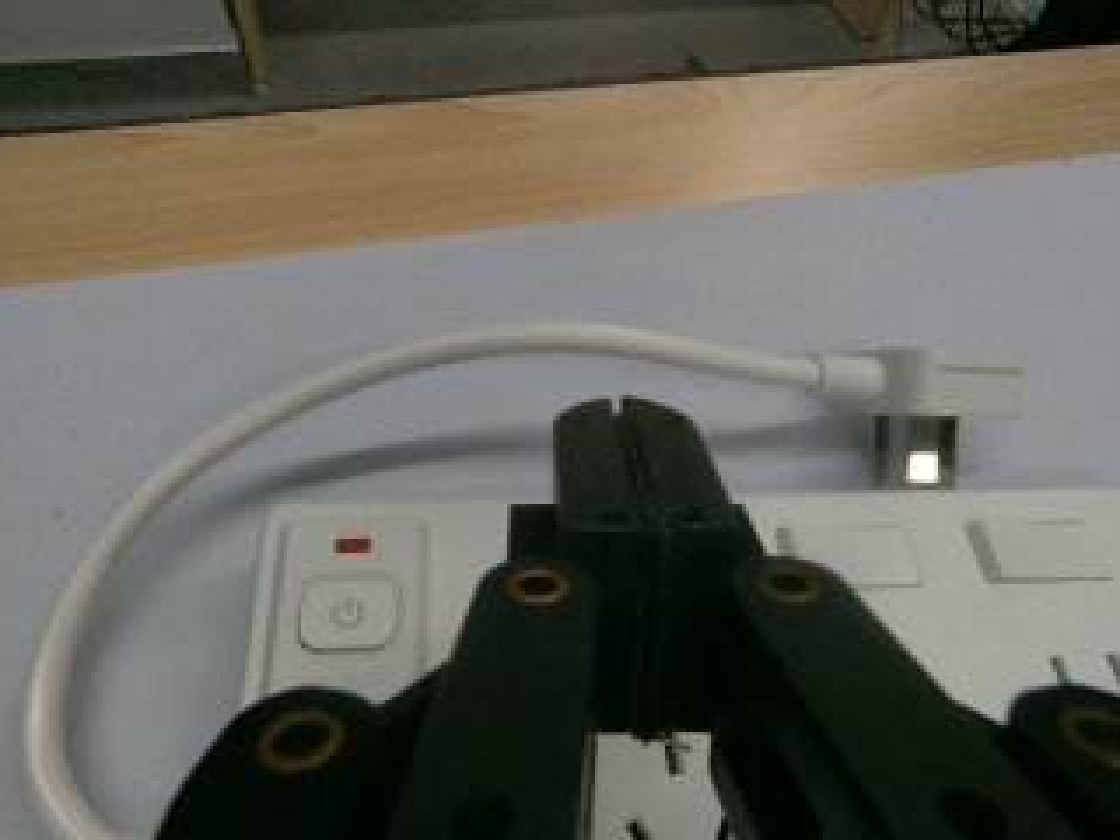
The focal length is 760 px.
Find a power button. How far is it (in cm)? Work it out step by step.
Pixel: (351, 603)
Edges: (299, 612), (397, 612)
Size in pixels = 397 − 299 = 98 px
Real size ≈ 1.8 cm
Depth = focal length × real size / size in pixels = 760 × 1.8 / 98 = 14.0 cm
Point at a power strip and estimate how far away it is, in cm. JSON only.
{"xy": [1037, 586], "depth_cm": 16.1}
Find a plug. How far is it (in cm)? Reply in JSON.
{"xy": [950, 386], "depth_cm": 17.7}
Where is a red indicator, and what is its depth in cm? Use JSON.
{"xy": [351, 544], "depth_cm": 14.9}
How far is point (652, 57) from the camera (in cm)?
146.6
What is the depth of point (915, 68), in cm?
35.1
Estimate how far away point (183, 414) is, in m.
0.193
